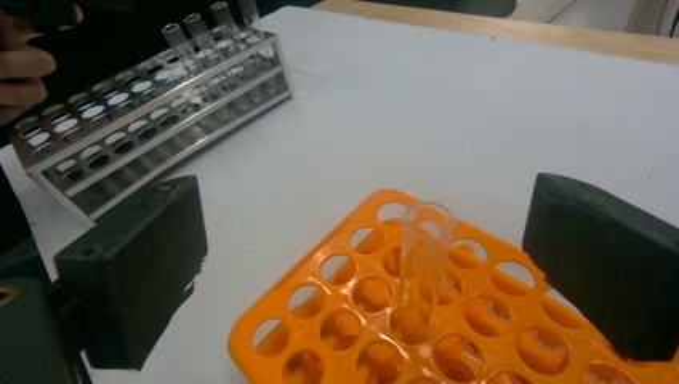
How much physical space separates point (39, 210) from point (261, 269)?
263 mm

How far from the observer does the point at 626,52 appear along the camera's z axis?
375mm

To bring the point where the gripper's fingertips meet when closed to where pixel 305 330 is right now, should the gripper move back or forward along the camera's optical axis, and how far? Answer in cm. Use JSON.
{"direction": "forward", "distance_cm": 4.4}

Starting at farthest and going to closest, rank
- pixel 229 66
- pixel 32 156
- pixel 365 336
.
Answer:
pixel 229 66 → pixel 32 156 → pixel 365 336

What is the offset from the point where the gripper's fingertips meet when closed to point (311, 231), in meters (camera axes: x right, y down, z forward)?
(-0.029, 0.020, 0.146)

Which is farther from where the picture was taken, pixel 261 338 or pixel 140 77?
pixel 140 77

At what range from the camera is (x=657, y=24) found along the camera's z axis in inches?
46.72

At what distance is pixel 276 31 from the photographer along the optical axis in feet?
1.83

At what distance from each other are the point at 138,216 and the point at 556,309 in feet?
0.51

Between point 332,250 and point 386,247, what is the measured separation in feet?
0.09

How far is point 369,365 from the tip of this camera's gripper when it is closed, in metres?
0.07

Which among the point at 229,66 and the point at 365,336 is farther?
the point at 229,66

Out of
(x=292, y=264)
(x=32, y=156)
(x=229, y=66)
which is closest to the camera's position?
(x=292, y=264)

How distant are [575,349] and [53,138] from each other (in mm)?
372

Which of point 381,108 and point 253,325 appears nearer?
point 253,325

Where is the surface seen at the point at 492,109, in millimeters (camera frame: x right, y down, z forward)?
(142, -77, 319)

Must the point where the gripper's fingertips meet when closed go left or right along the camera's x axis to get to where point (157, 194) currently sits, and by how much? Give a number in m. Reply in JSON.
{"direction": "left", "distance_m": 0.049}

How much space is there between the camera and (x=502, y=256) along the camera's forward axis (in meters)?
0.16

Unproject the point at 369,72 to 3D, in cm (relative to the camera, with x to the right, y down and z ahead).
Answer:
(3.6, -14.1, 40.8)

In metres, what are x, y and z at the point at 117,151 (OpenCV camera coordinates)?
(-0.200, -0.038, 0.313)

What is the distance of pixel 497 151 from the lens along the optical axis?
0.28 metres

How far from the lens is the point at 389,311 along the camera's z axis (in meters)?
0.15

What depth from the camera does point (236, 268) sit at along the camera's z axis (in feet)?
0.81

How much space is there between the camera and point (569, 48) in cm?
40.1

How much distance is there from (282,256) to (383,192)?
3.54 inches

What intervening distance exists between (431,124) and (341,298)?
0.21 m

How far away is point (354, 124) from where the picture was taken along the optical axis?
342mm
